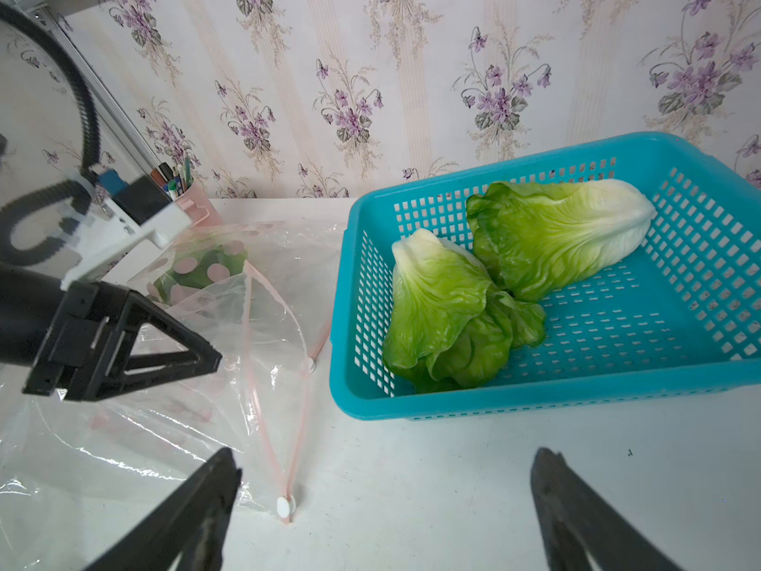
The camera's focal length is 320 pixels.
Q1. how far from the white slider at (286, 505) are the gripper tips right now
(Unit: cm)
A1. 25.6 centimetres

